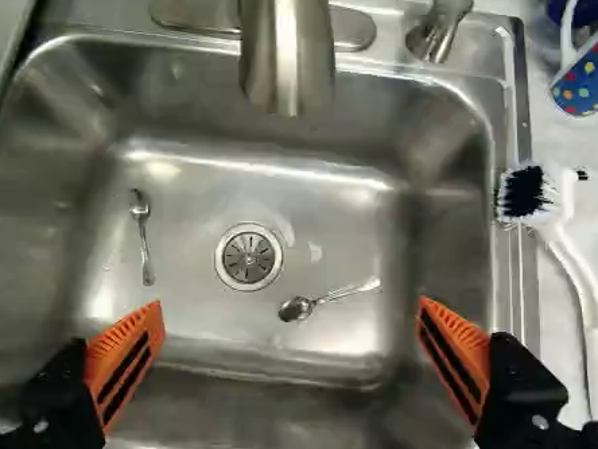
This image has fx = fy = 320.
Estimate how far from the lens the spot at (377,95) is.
around 40.8 cm
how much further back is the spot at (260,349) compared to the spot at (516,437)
around 39.7 cm
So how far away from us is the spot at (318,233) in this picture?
around 54.7 cm
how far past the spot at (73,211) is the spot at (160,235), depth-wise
around 7.1 cm
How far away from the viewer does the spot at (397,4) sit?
around 39.9 cm
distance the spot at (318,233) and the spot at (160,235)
around 26.3 cm
